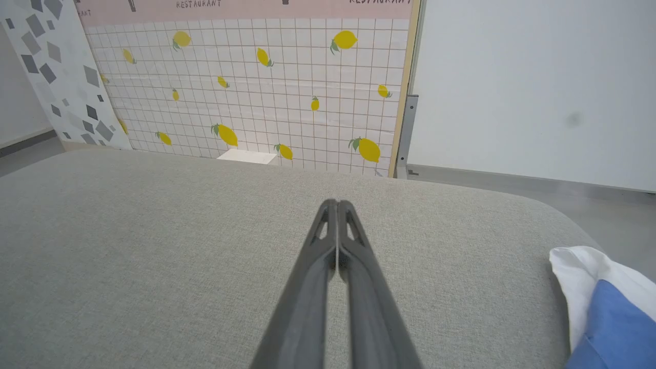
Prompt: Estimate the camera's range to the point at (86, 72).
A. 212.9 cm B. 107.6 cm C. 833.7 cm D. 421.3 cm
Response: B. 107.6 cm

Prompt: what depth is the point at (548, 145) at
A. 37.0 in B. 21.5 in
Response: A. 37.0 in

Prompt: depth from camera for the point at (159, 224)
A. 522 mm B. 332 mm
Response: B. 332 mm

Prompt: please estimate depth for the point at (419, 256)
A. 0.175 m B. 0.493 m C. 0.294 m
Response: C. 0.294 m

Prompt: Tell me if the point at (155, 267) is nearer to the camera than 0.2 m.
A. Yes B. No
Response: B. No

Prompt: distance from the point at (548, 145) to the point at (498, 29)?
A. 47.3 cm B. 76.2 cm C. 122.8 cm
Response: A. 47.3 cm

